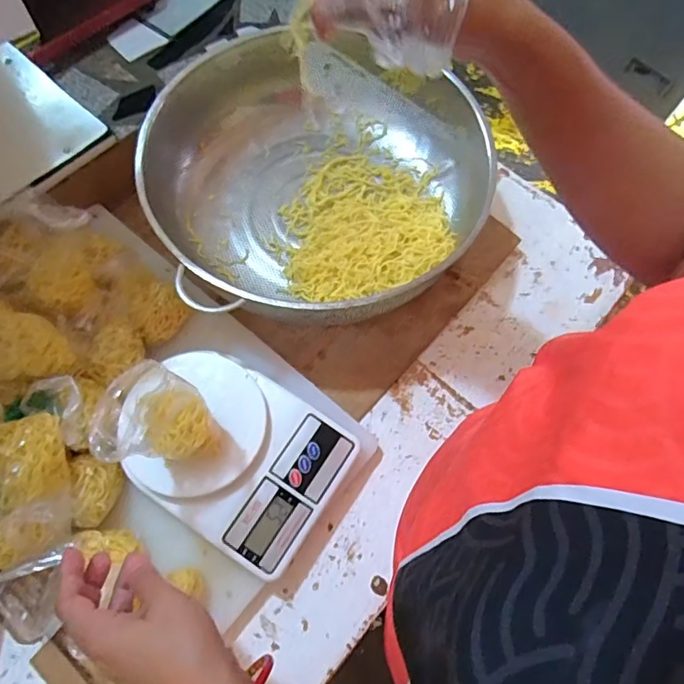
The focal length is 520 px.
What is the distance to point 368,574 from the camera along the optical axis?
0.500 metres

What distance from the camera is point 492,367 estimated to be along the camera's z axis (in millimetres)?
586

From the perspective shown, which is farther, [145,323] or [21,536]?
[145,323]

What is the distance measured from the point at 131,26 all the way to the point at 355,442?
1.948 meters

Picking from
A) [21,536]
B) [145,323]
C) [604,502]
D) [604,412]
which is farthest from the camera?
[145,323]

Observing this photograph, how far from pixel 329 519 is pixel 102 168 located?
468 mm

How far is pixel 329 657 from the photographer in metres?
0.476

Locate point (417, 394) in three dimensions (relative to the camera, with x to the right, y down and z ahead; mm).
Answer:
(83, 58, 566)

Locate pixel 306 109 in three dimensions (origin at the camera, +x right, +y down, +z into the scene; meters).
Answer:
(-0.047, -0.309, 0.684)

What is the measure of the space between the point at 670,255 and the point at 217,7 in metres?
2.085

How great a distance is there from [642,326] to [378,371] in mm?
359

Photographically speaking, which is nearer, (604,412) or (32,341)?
(604,412)

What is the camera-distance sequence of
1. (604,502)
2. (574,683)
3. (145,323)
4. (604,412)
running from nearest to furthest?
(574,683) < (604,502) < (604,412) < (145,323)

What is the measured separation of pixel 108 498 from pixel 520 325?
0.471 metres

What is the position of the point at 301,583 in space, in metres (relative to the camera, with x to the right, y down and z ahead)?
(-0.039, 0.232, 0.495)

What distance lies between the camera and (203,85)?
597mm

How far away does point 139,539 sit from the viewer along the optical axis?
48.4 centimetres

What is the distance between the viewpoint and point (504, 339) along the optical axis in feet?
1.961

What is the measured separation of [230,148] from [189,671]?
22.03 inches

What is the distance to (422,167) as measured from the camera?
0.658 metres

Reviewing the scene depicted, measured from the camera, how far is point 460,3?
0.965 feet

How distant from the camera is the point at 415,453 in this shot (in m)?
0.543

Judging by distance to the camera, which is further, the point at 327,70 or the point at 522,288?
the point at 327,70
